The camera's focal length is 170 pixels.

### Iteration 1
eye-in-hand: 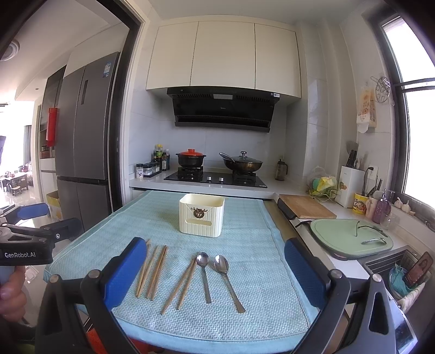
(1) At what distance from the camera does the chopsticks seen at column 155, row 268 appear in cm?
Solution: 40.8 centimetres
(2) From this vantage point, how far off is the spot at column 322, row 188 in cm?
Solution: 89.7 centimetres
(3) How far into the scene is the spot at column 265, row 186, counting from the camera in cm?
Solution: 116.9 centimetres
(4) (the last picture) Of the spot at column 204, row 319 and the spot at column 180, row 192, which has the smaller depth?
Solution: the spot at column 204, row 319
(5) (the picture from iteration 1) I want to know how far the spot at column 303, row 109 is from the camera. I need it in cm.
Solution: 104.2 centimetres

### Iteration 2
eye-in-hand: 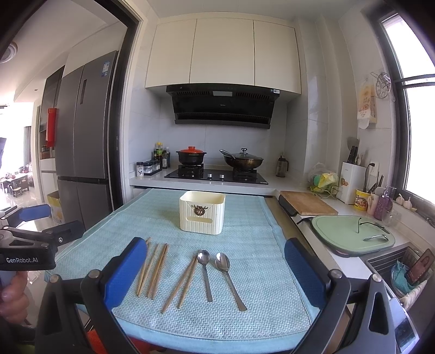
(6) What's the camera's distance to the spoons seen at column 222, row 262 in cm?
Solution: 43.0 centimetres

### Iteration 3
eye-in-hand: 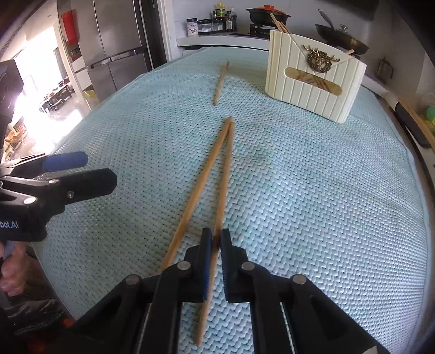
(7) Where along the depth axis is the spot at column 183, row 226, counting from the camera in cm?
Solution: 13.2 centimetres
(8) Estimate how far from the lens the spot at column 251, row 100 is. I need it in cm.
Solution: 24.4 centimetres
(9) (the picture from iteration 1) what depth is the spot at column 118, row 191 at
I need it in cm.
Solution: 105.5 centimetres
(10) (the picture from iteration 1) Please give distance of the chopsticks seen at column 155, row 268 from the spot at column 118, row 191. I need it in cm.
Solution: 85.9 centimetres
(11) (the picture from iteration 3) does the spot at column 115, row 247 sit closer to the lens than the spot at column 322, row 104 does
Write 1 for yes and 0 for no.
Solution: 1
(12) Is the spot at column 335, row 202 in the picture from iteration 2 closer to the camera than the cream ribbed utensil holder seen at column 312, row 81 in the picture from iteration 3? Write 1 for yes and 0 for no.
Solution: 0
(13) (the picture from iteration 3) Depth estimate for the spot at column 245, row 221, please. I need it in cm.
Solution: 13.3 centimetres
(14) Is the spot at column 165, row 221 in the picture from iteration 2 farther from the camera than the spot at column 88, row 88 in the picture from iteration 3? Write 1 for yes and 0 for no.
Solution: 0
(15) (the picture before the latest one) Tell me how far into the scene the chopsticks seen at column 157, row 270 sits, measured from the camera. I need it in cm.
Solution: 38.9 centimetres
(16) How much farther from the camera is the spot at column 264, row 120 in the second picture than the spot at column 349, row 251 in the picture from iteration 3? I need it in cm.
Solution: 124.9 centimetres
